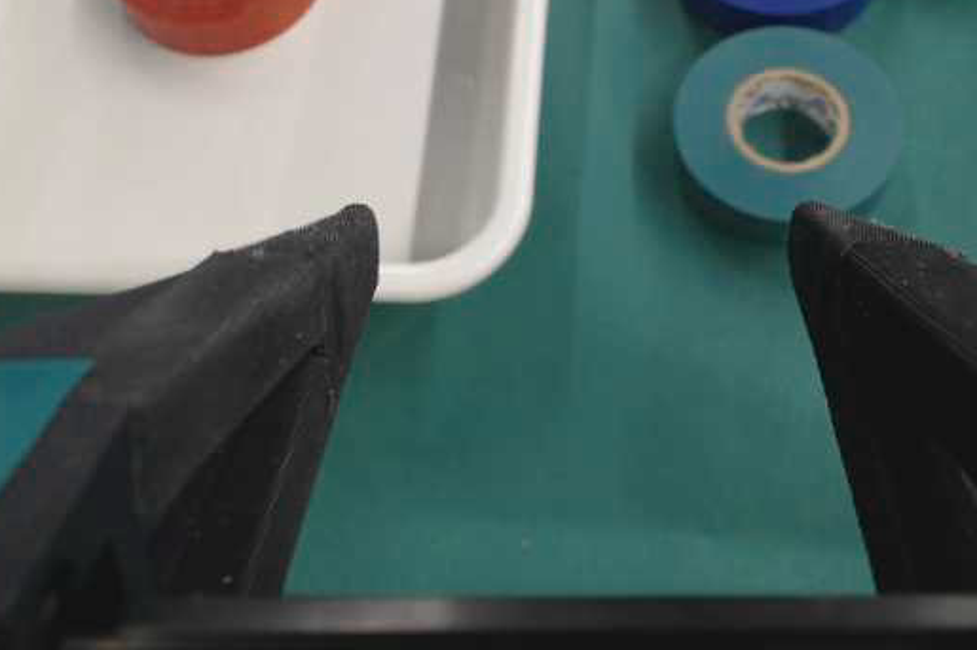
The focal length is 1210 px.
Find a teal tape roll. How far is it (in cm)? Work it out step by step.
Location: (795, 82)
Edge pixels: (680, 156), (894, 92)
Span in pixels = sqrt((894 - 680)^2 + (156 - 92)^2) = 223 px
Physical span ≈ 7.1 cm
Distance from the camera = focal length * physical span / span in pixels = 1210 * 7.1 / 223 = 38.5 cm
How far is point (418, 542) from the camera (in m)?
0.337
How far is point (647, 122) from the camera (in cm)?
39.7
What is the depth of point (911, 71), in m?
0.401
